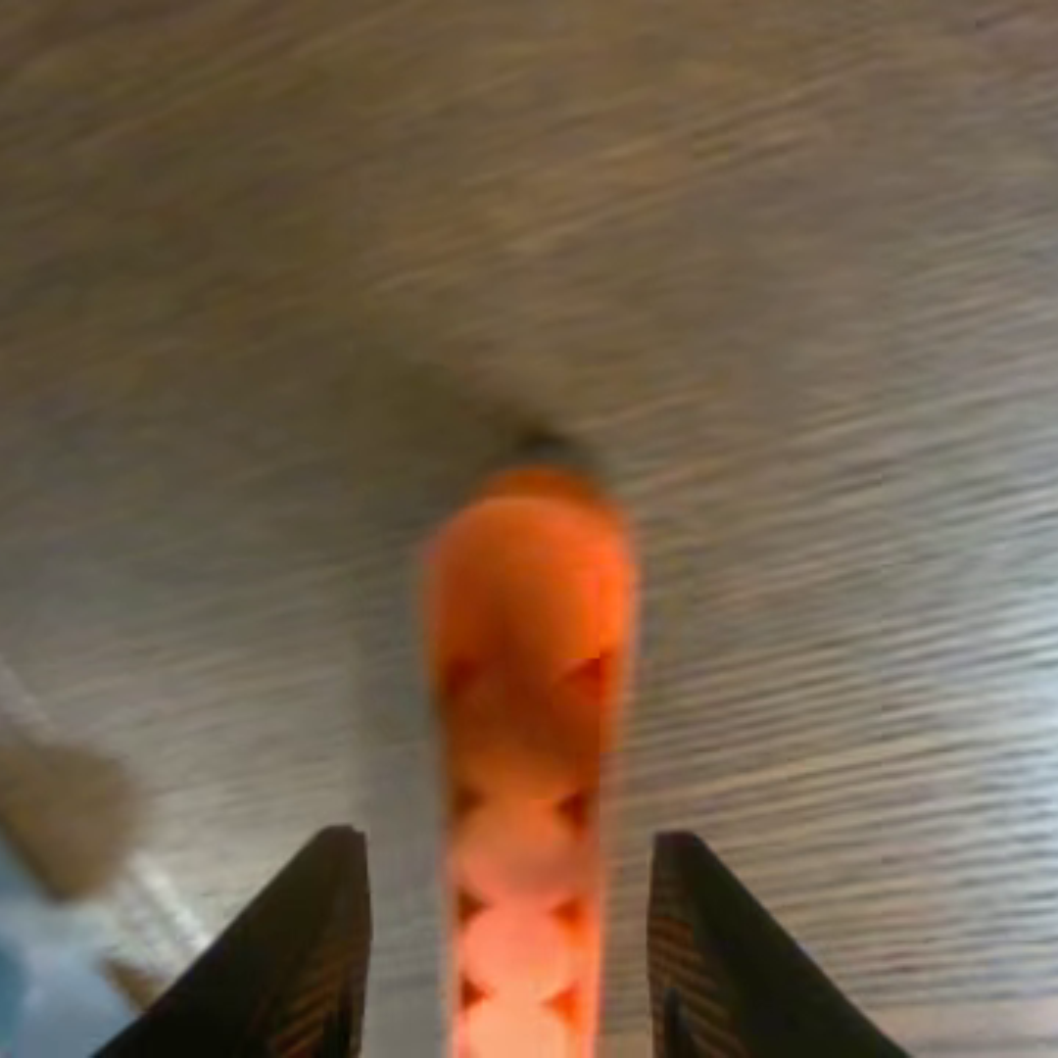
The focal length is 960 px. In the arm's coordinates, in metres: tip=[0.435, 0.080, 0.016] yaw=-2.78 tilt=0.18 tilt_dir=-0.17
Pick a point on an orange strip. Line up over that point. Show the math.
Orange strip: at (533, 739)
Spot straight below the gripper: (499, 855)
Offset right in the picture ≈ 0.003 m
Offset up in the picture ≈ 0.014 m
Picture right, in the arm's axes = (cos(yaw), sin(yaw)) = (cos(-2.78), sin(-2.78)) = (-0.935, -0.354)
Picture up, in the arm's axes = (-sin(yaw), cos(yaw)) = (0.354, -0.935)
Move = offset right × picture right + offset up × picture up = 0.003 × (-0.935, -0.354) + 0.014 × (0.354, -0.935) = (0.002, -0.014) m
New position = tip + move = (0.435, 0.080) + (0.002, -0.014) = (0.437, 0.066) m
Length of the move = √(0.002² + (-0.014)²) = 0.014 m
Already lined up (within 0.02 m)? 0.014 < 0.02, so yes
